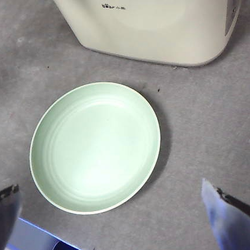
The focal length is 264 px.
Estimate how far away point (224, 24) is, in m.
0.322
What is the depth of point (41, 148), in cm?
40.6
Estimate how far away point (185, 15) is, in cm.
29.3
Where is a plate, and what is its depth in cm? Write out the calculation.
Location: (95, 146)
Edge pixels: (45, 198), (144, 98)
Size in the image = √((144 - 45)² + (198 - 98)²) = 141 px
Real size ≈ 19.6 cm
Distance = focal length · real size / size in the image = 264 · 19.6 / 141 = 36.7 cm
